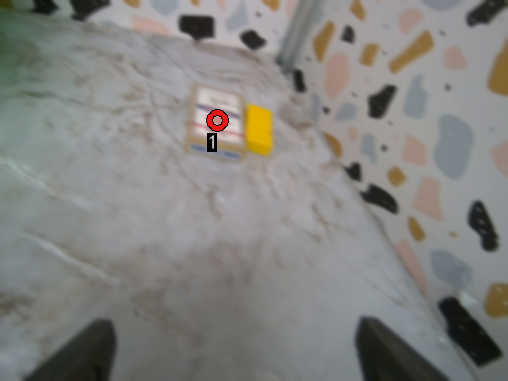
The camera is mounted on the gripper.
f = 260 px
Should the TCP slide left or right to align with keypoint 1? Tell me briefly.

I'm going with left.

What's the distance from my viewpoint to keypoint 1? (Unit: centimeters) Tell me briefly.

Roughly 26.2 centimeters from the viewpoint.

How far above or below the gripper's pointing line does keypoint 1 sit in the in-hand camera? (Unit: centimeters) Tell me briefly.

Move 2.5 centimeters up.

